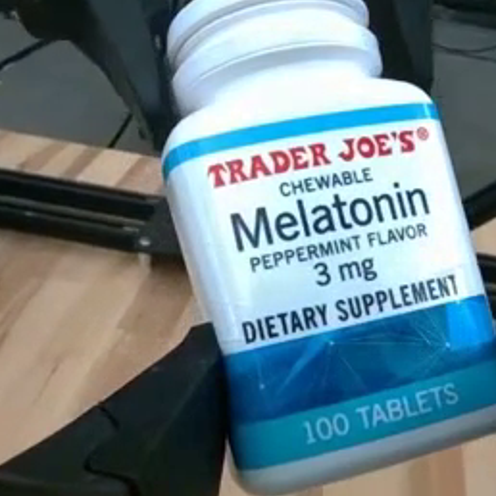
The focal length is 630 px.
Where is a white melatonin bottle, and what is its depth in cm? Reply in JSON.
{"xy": [322, 233], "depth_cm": 9.7}
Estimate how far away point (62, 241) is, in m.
0.578
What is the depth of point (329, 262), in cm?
9.6
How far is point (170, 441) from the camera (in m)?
0.073
